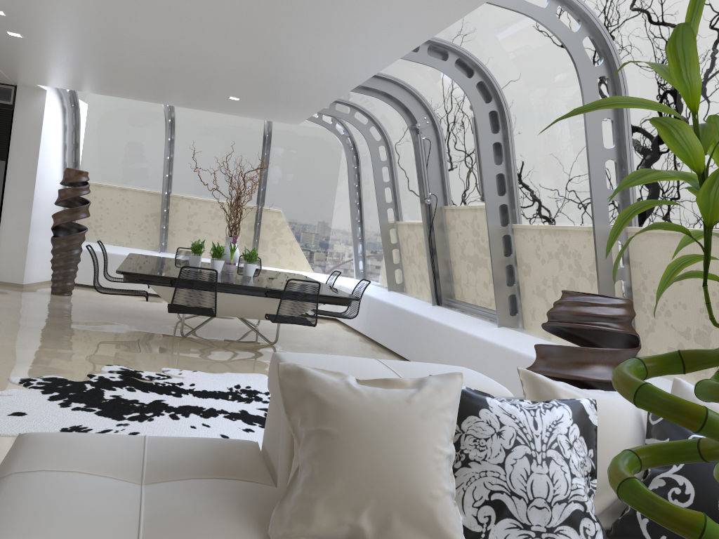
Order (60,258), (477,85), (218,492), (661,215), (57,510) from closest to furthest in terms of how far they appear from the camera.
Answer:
(57,510), (218,492), (661,215), (477,85), (60,258)

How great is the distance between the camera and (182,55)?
6.05 meters

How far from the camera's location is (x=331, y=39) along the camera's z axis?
4.92 meters

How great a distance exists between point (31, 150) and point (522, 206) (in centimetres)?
713

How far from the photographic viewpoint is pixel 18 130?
902cm

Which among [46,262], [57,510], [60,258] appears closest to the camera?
[57,510]

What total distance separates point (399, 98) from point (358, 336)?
11.7 ft

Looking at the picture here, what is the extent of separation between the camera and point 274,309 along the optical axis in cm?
694

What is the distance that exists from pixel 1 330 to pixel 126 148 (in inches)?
190

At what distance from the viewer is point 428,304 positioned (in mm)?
7668

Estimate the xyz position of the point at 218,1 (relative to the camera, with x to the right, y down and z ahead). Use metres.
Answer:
(-1.00, -1.91, 4.44)

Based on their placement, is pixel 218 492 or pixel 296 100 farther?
pixel 296 100

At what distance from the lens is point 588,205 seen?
5012 millimetres

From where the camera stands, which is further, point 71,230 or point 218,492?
point 71,230

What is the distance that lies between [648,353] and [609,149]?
1514mm

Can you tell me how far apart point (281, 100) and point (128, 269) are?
2711mm

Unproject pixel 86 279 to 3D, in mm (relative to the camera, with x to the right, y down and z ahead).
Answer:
(-4442, 166, 10139)

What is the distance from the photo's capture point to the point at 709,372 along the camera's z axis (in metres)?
4.05

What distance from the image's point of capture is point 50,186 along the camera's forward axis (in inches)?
377

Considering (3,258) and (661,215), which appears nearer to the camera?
(661,215)

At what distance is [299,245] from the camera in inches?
422

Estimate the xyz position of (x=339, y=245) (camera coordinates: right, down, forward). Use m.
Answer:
(-0.35, -0.42, 10.80)

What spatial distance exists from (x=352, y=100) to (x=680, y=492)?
23.6 ft
